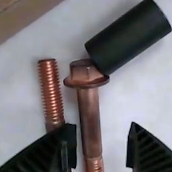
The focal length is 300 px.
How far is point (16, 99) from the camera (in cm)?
15.6
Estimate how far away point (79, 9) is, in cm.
14.5
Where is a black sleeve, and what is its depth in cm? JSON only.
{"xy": [129, 35], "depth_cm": 12.8}
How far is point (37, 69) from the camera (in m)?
0.152
